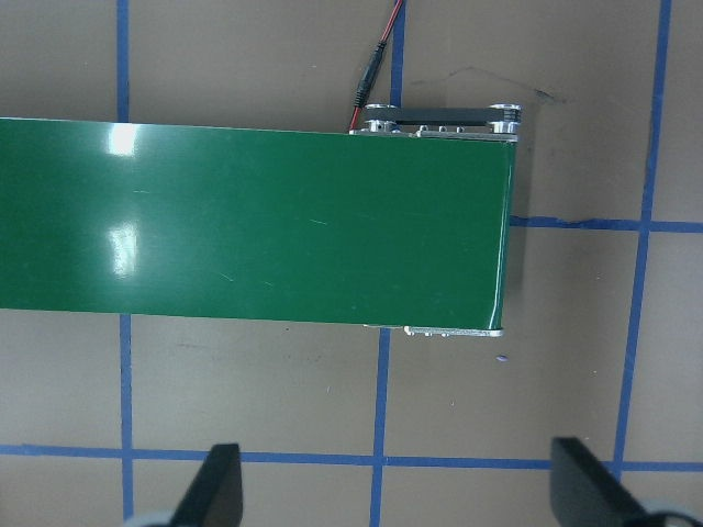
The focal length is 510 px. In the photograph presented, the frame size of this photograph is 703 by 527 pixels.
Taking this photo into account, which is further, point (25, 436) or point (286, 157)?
point (25, 436)

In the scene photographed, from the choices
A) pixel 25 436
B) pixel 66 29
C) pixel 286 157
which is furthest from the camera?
pixel 25 436

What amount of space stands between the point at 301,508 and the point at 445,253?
0.30 metres

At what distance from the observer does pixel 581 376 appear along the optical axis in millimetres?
492

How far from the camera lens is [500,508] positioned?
0.51 metres

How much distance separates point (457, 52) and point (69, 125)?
0.33 metres

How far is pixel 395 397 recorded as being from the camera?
1.612 feet

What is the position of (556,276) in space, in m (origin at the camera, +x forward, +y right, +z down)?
(0.478, 0.189, 0.013)

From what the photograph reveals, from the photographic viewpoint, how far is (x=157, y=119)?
45.2cm

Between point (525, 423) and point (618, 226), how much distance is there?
0.683 feet

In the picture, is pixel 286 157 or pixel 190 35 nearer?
pixel 286 157

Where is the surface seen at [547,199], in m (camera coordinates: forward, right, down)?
(0.468, 0.177, -0.059)

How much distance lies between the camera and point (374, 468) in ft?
1.64

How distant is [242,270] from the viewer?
0.40m

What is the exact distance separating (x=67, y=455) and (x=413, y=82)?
48.3cm

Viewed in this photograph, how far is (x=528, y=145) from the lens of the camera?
461mm

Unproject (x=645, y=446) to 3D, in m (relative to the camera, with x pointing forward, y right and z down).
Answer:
(0.503, 0.288, 0.183)

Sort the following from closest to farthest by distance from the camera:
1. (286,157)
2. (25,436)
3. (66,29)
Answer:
(286,157) < (66,29) < (25,436)

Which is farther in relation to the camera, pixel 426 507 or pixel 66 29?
pixel 426 507

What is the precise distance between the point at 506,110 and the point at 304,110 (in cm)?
17.5

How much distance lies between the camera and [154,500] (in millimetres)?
502

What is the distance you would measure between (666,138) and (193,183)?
0.42m

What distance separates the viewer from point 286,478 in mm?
501
